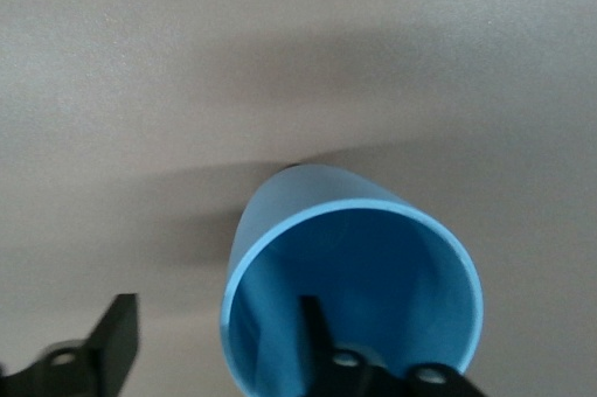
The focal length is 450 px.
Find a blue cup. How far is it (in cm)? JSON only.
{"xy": [323, 234], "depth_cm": 22.3}
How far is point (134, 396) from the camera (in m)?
0.240
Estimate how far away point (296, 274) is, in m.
0.217
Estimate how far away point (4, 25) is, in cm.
20.0
